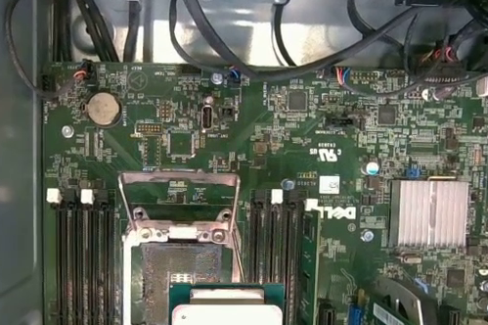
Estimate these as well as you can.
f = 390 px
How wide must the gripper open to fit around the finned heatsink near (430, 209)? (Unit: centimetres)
4.7 centimetres
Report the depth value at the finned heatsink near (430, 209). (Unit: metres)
0.246 metres
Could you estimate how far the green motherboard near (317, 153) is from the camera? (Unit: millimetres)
253 millimetres
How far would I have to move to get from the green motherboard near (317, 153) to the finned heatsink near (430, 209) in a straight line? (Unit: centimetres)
8.0 centimetres
